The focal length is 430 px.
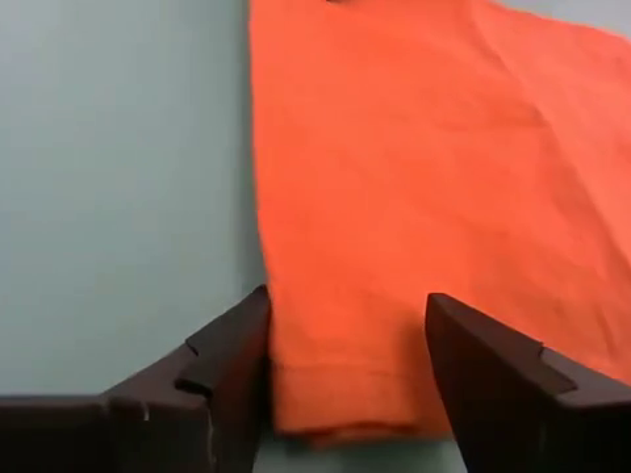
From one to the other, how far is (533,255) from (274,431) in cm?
9.7

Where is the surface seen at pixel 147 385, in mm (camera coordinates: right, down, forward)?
(-24, 22, 60)

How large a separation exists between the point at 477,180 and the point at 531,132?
0.123ft

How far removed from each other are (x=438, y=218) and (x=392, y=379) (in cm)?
5.6

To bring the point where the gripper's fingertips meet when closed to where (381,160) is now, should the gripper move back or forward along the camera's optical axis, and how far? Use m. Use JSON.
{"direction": "forward", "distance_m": 0.033}

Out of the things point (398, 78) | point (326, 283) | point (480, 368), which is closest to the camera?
point (480, 368)

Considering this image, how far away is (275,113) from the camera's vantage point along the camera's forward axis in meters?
0.139

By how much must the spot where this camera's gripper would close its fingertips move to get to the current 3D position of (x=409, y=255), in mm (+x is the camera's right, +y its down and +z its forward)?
(19, -13, 17)

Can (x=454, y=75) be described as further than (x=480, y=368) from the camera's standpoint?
Yes

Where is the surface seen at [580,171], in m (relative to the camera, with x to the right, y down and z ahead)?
(0.098, -0.024, 0.157)

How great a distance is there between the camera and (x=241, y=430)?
0.074 m

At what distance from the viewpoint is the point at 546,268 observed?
135mm

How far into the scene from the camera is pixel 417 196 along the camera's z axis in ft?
0.453

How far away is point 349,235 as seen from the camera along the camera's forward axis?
0.124 m

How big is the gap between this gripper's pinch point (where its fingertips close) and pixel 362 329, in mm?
6

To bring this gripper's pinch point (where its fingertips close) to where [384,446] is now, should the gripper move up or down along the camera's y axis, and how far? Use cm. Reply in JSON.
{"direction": "down", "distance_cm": 3.4}

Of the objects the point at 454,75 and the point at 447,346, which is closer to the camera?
the point at 447,346

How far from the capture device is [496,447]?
0.236ft

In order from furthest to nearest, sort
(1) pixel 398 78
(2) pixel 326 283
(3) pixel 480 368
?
(1) pixel 398 78 > (2) pixel 326 283 > (3) pixel 480 368

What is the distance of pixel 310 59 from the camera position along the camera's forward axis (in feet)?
0.506

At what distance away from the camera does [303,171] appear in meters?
0.132

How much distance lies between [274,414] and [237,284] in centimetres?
3.4

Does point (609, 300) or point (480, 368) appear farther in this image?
point (609, 300)

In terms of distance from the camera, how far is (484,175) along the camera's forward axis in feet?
0.489

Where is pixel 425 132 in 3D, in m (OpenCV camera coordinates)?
(0.039, -0.038, 0.153)

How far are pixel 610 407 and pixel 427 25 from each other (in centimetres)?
17.0

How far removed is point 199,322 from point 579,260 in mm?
121
